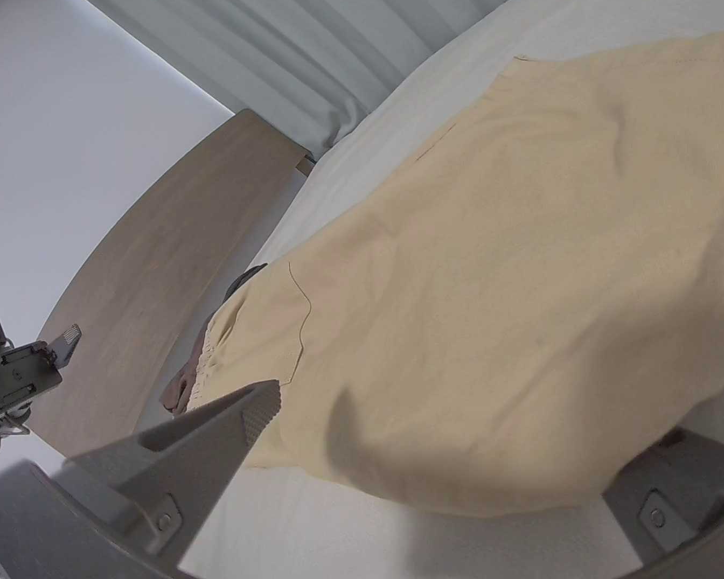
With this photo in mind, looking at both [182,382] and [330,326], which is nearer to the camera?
[330,326]

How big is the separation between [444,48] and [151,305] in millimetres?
1257

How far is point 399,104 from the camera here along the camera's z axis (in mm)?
568

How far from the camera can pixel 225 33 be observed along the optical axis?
2.728ft

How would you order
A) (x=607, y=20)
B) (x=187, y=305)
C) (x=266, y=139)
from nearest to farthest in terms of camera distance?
(x=607, y=20) < (x=187, y=305) < (x=266, y=139)

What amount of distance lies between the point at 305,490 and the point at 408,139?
0.369 meters

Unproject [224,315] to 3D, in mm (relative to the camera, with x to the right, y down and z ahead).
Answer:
(-167, 34, 333)

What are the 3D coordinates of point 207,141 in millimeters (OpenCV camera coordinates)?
(-674, -590, 1017)

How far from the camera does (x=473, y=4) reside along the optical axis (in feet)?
1.832

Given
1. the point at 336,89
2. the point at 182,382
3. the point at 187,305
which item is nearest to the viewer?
the point at 182,382

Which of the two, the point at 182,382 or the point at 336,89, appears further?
the point at 336,89

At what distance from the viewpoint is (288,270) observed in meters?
0.218

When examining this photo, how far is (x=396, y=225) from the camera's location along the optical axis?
0.165 m

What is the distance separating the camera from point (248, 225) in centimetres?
105.2

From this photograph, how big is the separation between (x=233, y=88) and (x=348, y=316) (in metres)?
1.380

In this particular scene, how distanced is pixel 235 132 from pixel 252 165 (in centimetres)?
19.0

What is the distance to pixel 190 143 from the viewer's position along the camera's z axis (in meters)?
1.028

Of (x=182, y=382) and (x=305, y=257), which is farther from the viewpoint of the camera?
(x=182, y=382)

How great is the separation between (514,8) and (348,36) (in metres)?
0.677

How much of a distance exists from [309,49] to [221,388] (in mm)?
1178

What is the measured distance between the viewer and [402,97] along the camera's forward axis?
61.5 cm

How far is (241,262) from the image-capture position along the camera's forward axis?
1.011 metres

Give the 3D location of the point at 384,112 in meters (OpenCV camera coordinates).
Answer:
(0.051, -0.482, 0.674)
